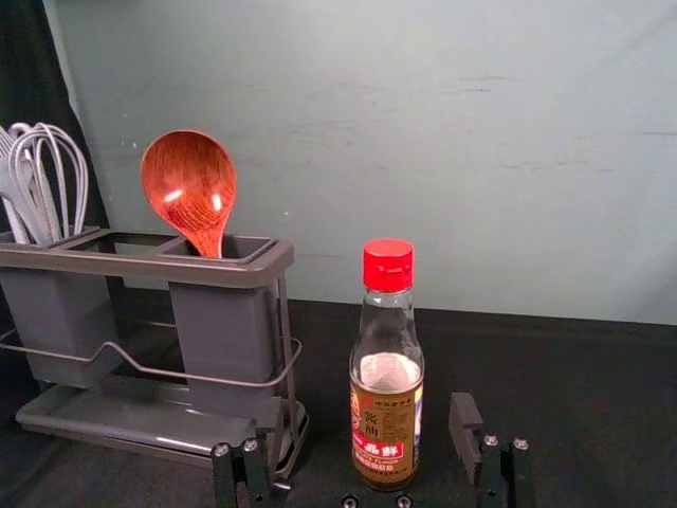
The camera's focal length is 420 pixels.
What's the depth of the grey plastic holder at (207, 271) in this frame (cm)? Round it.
24
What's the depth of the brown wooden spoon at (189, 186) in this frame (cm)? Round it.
28
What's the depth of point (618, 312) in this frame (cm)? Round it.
79
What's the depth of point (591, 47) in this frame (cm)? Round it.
65
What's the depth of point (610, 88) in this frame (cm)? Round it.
67
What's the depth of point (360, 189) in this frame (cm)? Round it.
80
